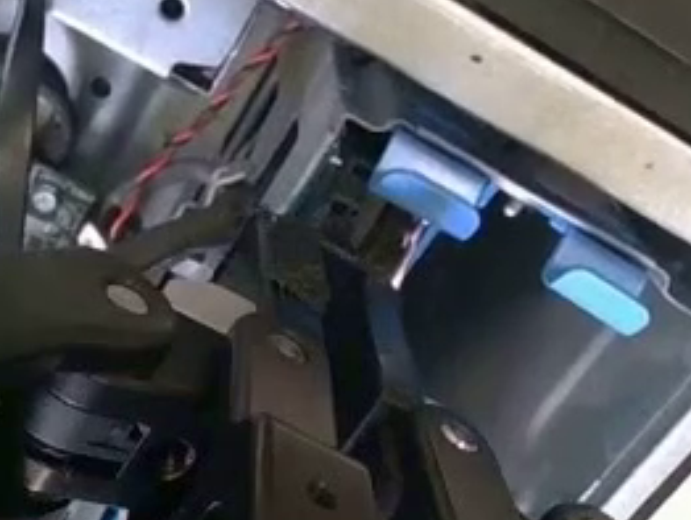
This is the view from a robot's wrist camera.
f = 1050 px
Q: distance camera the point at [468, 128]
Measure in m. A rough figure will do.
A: Around 0.16 m.
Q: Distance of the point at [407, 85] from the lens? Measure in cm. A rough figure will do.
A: Somewhere near 16 cm.
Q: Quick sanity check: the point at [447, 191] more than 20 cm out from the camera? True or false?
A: False.
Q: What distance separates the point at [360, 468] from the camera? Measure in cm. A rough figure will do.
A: I'd say 10 cm.
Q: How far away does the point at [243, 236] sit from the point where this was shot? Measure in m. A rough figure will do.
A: That's 0.15 m.
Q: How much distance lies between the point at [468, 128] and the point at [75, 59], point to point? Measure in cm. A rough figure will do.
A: I get 17 cm.
